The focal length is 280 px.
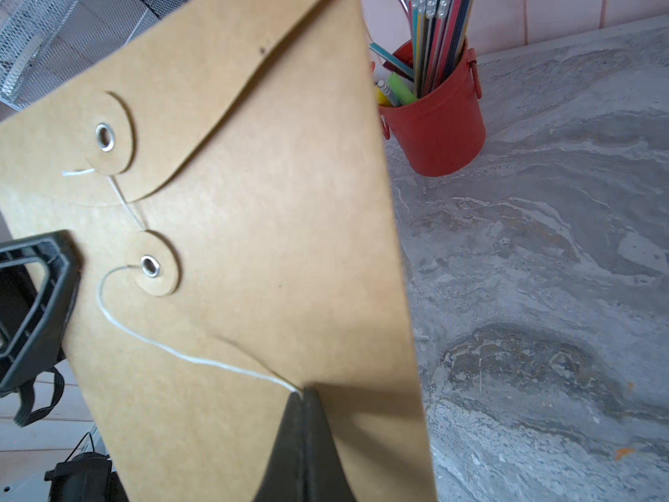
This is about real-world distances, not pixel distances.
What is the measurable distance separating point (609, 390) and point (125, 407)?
1.036 feet

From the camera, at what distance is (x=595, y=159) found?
0.946ft

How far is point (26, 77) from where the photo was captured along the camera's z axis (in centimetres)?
35.7

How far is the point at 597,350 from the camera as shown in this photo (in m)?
0.238

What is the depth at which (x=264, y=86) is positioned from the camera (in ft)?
0.214

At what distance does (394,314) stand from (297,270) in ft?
0.091

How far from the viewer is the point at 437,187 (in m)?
0.366

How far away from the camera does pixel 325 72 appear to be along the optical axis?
61 millimetres

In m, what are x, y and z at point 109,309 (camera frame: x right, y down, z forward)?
(-0.094, 0.023, 0.108)

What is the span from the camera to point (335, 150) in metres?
0.066

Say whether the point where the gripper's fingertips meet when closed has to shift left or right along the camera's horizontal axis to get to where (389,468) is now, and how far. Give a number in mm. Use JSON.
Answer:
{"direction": "right", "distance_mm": 26}

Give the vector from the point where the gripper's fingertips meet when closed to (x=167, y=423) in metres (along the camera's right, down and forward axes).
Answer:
(-0.065, 0.023, 0.023)

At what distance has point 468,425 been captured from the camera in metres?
0.261

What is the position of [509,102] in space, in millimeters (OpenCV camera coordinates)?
(206, -166, 356)

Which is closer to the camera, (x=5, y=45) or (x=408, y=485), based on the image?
(x=408, y=485)

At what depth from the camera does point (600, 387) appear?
0.230 metres

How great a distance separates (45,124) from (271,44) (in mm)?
94

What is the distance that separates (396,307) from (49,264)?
13.6cm

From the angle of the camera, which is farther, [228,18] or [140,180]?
[140,180]

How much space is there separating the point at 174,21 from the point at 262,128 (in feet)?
0.110

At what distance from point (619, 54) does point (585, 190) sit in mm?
145

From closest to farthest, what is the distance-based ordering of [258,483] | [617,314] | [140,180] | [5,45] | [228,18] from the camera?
1. [228,18]
2. [140,180]
3. [258,483]
4. [617,314]
5. [5,45]

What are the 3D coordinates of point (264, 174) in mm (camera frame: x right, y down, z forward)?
(-19, -19, 73)

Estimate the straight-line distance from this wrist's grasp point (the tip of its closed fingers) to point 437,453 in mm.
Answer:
230

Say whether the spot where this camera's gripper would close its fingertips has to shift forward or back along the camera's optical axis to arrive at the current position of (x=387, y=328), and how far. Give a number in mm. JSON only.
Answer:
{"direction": "back", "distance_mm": 20}

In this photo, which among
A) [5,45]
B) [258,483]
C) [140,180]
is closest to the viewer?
[140,180]

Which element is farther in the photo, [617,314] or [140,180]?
[617,314]
